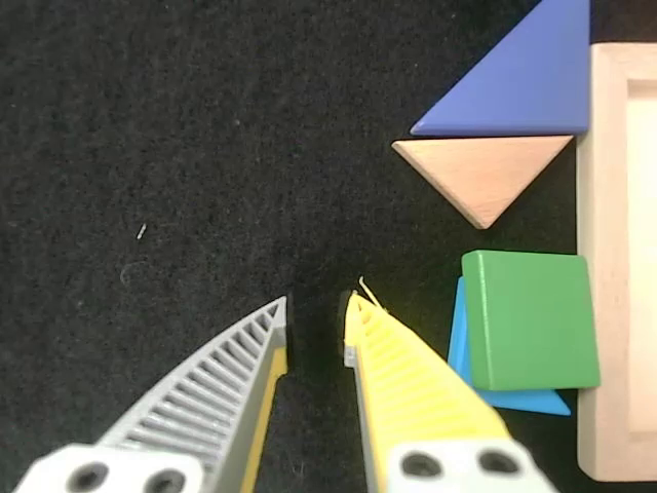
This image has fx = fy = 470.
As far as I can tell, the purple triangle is 5.0 inches from the camera.
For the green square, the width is 1.3 inches.
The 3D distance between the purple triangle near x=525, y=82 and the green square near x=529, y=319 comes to 2.5 inches.
